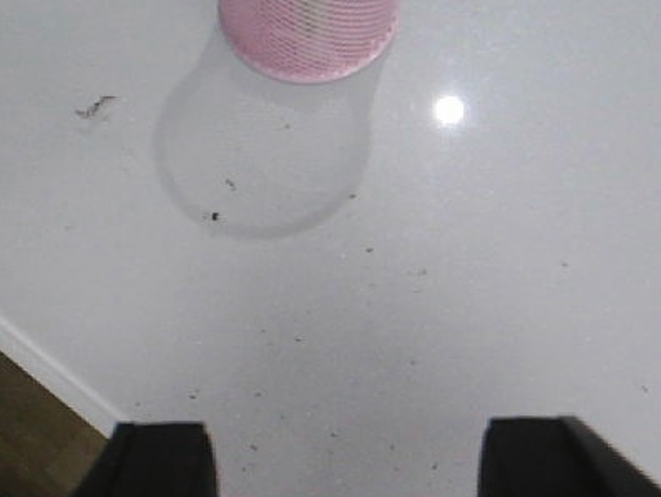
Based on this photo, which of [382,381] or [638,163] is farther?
[638,163]

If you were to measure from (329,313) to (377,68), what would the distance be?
0.385 ft

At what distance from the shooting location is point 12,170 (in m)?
0.348

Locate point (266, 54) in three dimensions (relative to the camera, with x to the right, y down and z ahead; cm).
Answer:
(-2.7, -8.3, 35.0)

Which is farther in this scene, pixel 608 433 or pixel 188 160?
pixel 188 160

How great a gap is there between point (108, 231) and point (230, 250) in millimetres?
51

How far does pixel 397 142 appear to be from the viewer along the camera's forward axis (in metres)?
0.354

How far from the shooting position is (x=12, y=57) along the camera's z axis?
370 mm

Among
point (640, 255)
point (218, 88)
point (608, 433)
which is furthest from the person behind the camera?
point (218, 88)

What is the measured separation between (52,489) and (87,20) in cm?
81.2

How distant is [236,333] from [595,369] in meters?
0.140

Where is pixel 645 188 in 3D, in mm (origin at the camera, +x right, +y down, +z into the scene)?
(132, -25, 346)

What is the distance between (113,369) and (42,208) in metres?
0.078

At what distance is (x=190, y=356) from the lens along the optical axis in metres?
0.317

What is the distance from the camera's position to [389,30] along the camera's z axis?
0.368 meters

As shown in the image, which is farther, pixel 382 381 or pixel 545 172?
pixel 545 172

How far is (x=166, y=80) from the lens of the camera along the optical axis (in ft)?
1.201

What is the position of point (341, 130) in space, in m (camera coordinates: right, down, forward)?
(0.005, -0.051, 0.356)

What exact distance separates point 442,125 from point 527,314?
91mm

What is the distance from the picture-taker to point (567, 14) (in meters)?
0.381

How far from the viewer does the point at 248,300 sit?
326 millimetres

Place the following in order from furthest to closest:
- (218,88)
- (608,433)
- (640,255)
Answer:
(218,88) → (640,255) → (608,433)

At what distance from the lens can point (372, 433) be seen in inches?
12.04
